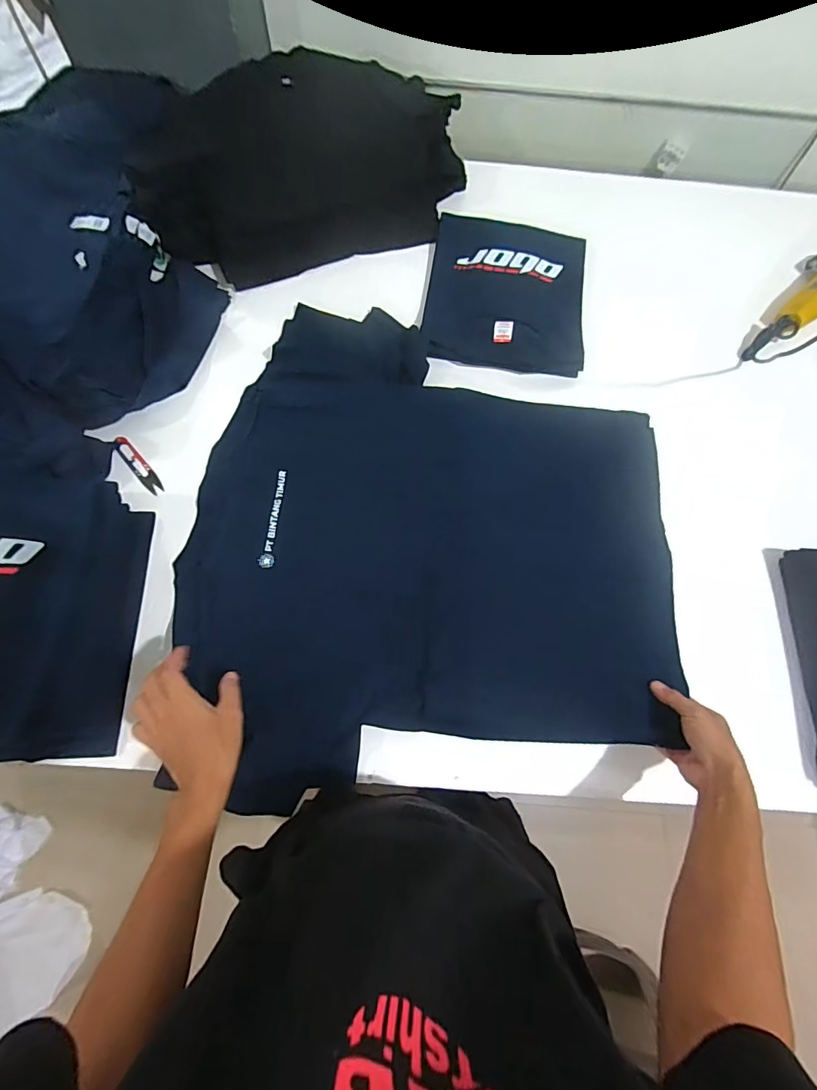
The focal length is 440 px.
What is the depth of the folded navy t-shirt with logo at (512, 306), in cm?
81.2
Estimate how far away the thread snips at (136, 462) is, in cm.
70.0
